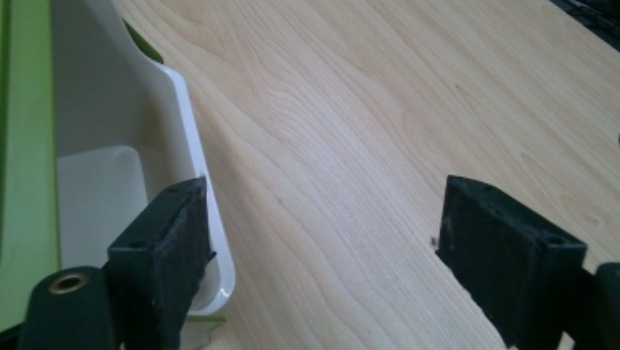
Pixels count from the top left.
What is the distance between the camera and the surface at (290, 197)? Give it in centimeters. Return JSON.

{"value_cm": 23.5}

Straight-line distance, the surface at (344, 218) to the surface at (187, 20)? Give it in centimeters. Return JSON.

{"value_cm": 21.6}

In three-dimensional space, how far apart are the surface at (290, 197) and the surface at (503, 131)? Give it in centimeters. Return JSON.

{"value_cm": 18.2}

